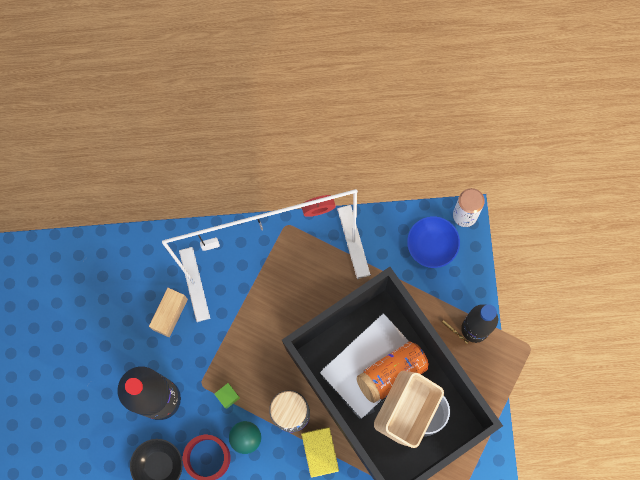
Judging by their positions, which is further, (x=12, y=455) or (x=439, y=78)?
(x=439, y=78)

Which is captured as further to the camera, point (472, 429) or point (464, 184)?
point (464, 184)

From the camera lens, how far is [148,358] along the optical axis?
241.9 centimetres

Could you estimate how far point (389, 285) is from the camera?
2.345 meters

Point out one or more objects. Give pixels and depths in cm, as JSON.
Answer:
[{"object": "bottle", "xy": [480, 323], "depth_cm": 224.4}]

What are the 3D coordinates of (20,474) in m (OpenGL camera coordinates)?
(-0.621, -0.486, -2.374)

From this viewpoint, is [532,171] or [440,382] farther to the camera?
[532,171]

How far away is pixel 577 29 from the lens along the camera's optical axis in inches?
130.30

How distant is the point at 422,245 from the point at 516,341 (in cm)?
28.3

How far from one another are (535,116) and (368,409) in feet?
4.180

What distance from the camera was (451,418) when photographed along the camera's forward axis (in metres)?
2.375

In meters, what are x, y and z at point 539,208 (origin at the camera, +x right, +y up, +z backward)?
(0.613, 0.088, -3.199)

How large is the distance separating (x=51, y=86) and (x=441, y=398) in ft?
5.442

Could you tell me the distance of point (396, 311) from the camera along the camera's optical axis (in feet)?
7.957

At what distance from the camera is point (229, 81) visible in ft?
10.823

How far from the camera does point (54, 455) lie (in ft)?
7.810

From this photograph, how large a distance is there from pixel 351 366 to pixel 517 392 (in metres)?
0.909

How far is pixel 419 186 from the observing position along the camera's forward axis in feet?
10.566
